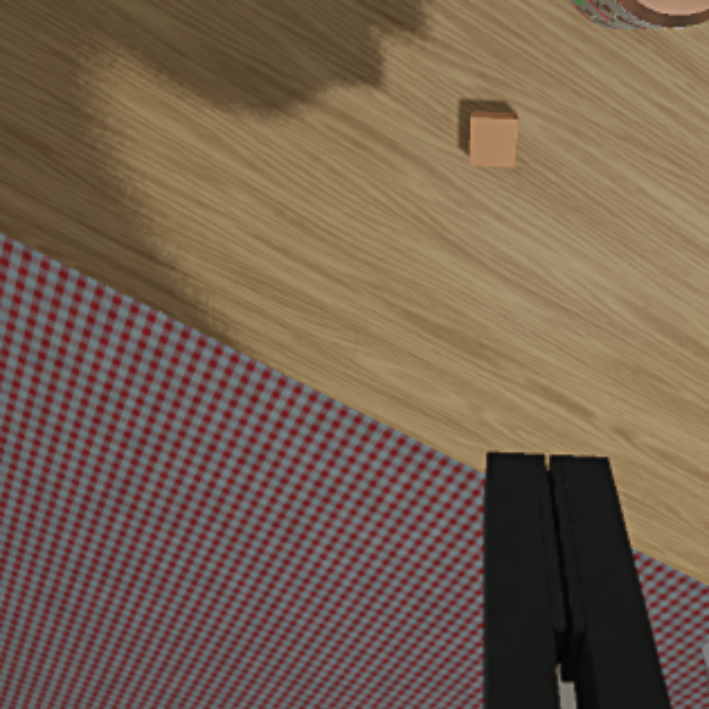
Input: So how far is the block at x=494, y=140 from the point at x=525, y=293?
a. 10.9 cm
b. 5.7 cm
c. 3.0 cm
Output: a.
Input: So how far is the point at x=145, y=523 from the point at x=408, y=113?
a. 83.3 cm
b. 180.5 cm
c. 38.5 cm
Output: b.
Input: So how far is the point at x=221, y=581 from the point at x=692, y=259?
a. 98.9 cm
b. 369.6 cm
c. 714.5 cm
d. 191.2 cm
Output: d.
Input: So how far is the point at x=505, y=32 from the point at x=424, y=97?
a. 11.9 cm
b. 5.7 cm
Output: b.
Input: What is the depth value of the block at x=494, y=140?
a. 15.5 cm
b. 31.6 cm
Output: b.
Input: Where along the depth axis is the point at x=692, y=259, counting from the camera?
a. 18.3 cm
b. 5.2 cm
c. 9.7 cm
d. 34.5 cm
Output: d.
